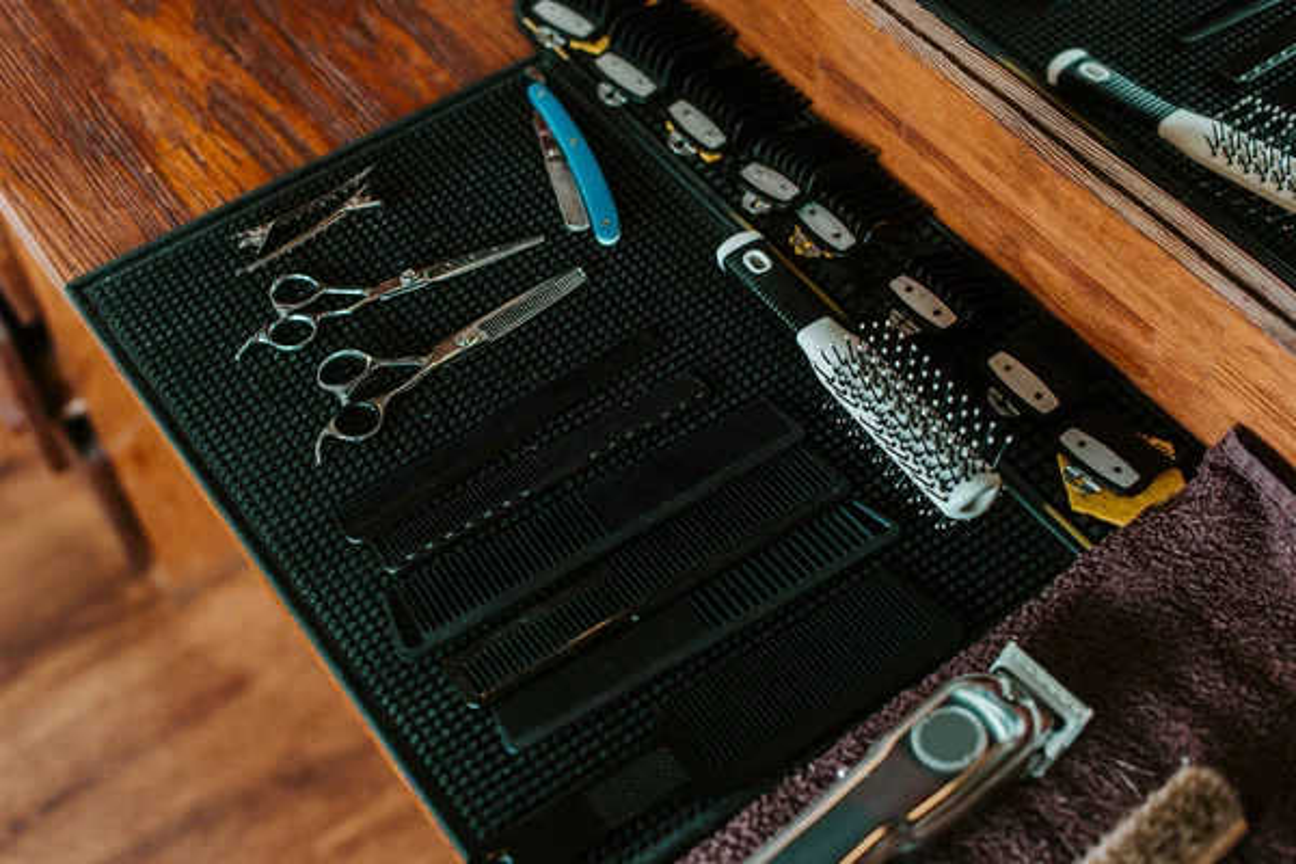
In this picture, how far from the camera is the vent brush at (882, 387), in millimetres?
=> 841 millimetres
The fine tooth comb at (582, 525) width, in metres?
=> 0.025 metres
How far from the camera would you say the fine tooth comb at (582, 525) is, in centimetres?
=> 83.0 centimetres
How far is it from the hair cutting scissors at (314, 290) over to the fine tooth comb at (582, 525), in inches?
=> 6.3 inches
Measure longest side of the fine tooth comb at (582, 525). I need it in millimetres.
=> 164 millimetres
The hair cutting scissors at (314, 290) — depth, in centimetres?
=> 90.2 centimetres
